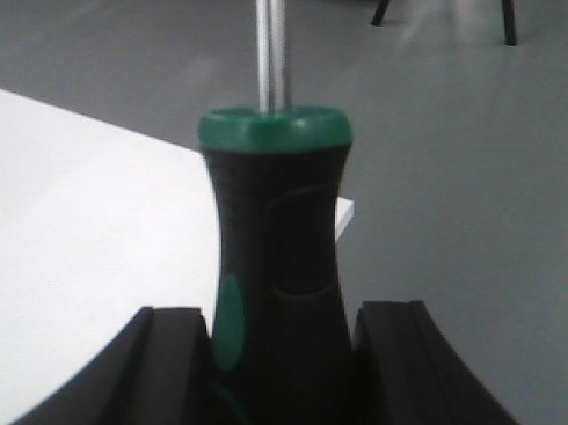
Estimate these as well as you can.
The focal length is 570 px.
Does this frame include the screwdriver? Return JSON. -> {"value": true}
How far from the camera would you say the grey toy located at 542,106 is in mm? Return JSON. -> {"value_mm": null}
